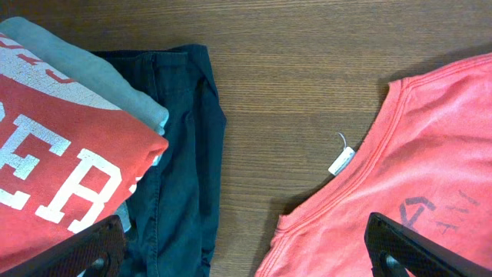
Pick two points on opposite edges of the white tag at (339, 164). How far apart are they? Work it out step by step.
Actual size ≈ 3.1 cm
Edges: (332, 173), (351, 149)
Size in pixels = √((351 - 332)² + (173 - 149)²) = 31 px
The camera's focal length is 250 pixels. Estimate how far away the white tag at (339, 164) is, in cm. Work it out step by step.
Distance = focal length · actual size / size in pixels = 250 · 3.1 / 31 = 25.0 cm
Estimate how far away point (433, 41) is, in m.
0.255
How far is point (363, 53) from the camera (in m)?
0.260
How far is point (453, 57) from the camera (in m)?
0.253
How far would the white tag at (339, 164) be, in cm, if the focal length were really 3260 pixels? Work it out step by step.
Distance = focal length · actual size / size in pixels = 3260 · 3.1 / 31 = 326.0 cm
